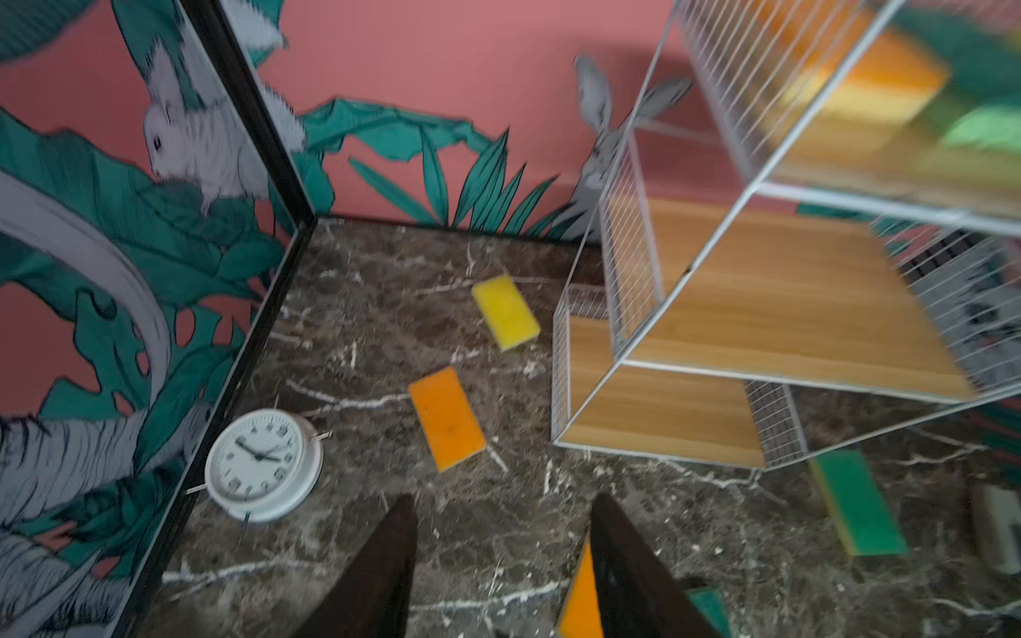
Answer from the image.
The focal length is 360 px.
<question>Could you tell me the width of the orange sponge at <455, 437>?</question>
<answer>0.07 metres</answer>
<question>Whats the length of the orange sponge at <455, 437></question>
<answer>0.12 metres</answer>
